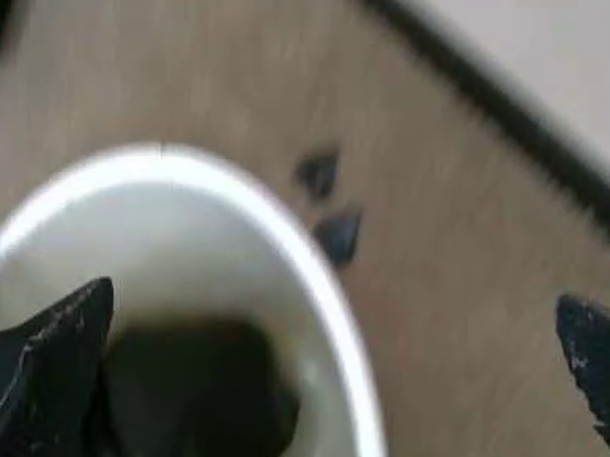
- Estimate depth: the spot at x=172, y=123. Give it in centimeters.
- 59.6 cm
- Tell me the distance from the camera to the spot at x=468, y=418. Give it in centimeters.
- 45.6 cm
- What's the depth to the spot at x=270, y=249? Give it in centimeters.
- 27.4 cm
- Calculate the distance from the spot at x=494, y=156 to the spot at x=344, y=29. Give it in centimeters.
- 18.8 cm
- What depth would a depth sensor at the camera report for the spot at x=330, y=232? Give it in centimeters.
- 52.5 cm
